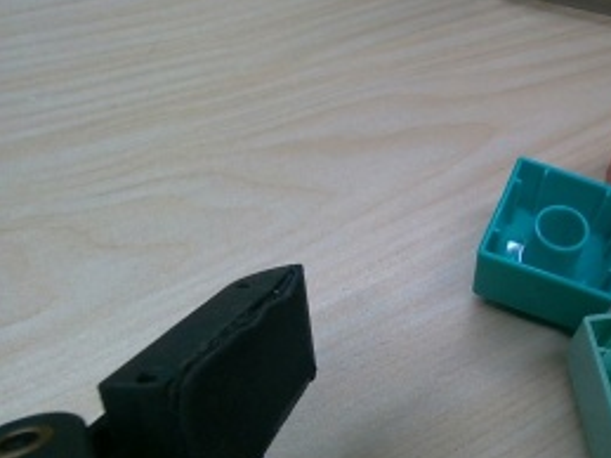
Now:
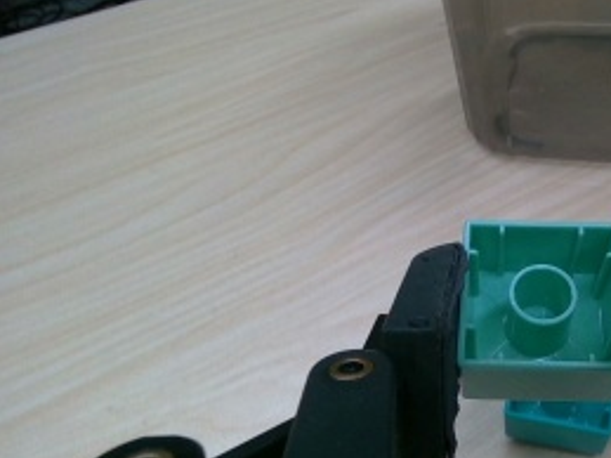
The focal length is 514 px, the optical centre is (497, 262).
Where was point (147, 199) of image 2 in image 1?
out of view
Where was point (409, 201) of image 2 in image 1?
[385, 26]
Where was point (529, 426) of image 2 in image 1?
[511, 276]
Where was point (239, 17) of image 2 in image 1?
out of view
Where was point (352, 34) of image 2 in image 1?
out of view
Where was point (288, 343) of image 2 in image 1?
[208, 157]
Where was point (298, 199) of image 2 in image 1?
[245, 2]
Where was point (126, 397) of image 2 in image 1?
out of view
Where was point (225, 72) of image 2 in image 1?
out of view
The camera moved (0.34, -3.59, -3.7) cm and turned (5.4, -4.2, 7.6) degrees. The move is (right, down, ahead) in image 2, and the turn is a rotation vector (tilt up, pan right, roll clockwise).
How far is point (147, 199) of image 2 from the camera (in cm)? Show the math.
In image 1: out of view, so can't triangulate
Estimated depth ≈ 24.3 cm
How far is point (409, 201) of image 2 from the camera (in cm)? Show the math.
In image 1: (385, 26)
Lens distortion: small
With the camera's turn undone = (385, 26) rotated by (-5.4, 4.2, -7.6) degrees = (402, 99)
Shift in y = 99 - 201 = -102 px
Pixels from centre = 99 - 262 = -163 px
Depth = (focal length · move down - pixels from centre · move ahead) / shift = (514 · (-3.59) - (-163) · (-3.7)) / (-102) = (-1845.26 - 603.1) / (-102) = -2448.36 / (-102) = 24.0 cm
